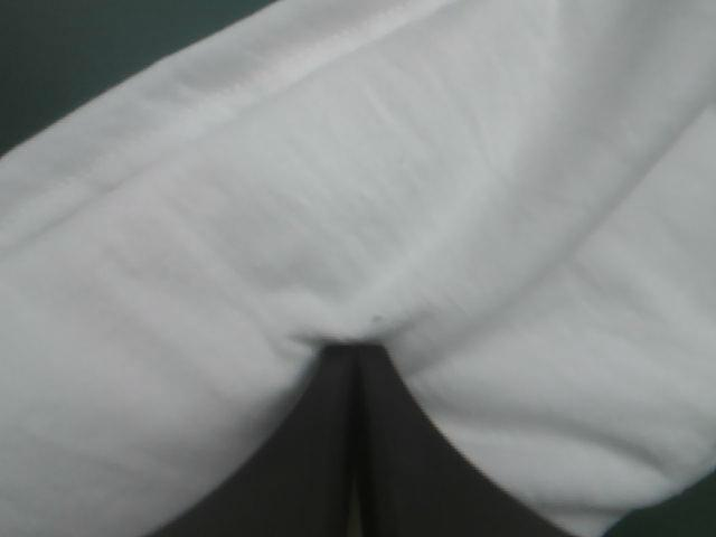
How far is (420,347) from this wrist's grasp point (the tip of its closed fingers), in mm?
15

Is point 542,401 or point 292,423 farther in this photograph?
point 542,401

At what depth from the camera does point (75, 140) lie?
0.111m

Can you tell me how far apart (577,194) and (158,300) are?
9.4cm

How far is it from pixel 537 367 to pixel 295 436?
67 mm

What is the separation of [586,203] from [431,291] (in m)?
0.041

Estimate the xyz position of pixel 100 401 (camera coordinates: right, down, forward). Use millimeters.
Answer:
(-50, 32, 110)

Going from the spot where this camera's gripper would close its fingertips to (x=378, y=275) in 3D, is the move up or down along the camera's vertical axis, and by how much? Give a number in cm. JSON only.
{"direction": "up", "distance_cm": 2.4}

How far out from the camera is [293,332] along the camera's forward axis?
11.7 cm

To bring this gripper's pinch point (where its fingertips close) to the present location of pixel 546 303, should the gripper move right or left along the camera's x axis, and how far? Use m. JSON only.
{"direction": "right", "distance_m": 0.043}

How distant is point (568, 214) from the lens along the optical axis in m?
0.125

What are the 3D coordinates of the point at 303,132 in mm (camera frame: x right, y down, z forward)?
(-10, -23, 115)

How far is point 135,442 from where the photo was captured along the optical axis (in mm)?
112

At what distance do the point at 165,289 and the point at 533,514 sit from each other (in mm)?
79

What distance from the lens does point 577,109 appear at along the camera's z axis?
4.91 inches

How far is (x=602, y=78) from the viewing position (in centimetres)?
12.5

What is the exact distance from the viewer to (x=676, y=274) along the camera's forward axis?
13.2cm

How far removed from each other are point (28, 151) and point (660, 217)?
0.454 feet

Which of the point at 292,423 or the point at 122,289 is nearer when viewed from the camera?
the point at 292,423

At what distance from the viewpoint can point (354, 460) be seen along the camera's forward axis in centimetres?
10.2

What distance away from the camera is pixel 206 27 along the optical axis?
11.6cm

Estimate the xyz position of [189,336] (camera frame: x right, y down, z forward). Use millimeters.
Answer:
(-33, 19, 113)

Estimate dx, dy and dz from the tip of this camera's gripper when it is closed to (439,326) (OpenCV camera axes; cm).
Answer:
(1.7, -1.3, 0.1)

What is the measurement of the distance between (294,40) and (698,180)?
100mm
